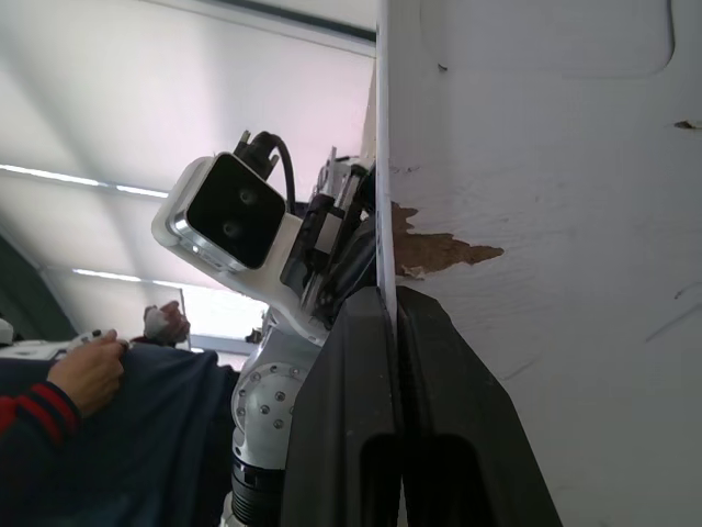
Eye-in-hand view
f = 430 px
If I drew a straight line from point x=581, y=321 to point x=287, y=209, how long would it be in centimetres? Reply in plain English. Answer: The Euclidean distance from point x=581, y=321 to point x=287, y=209 measures 13.0 centimetres.
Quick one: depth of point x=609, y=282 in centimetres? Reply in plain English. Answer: In this image, the depth of point x=609, y=282 is roughly 11.5 centimetres.
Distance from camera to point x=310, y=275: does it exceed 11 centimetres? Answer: Yes
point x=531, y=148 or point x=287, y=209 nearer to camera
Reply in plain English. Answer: Checking point x=531, y=148 against point x=287, y=209, the one with less depth is point x=531, y=148.
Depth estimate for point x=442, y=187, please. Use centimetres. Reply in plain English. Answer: Looking through the camera, point x=442, y=187 is about 11.9 centimetres away.
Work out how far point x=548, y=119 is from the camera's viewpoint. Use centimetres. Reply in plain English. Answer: In camera coordinates, point x=548, y=119 has a depth of 12.7 centimetres.
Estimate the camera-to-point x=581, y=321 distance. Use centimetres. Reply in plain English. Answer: Point x=581, y=321 lies at roughly 11.1 centimetres from the camera.
